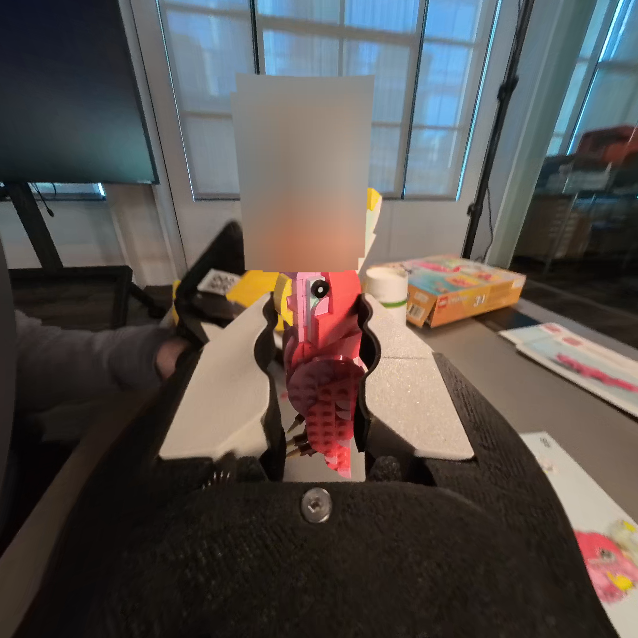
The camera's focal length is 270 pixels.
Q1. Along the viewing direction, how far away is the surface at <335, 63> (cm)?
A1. Approx. 245.8 centimeters.

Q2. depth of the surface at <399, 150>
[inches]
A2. Approx. 113.9 inches.

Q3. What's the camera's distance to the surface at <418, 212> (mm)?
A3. Approx. 3162 millimeters.

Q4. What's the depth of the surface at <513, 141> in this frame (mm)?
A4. Approx. 2695 millimeters.

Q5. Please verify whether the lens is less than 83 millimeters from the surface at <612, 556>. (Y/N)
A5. N.

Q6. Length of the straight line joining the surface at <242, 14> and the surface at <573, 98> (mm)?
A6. Approx. 3580 millimeters.

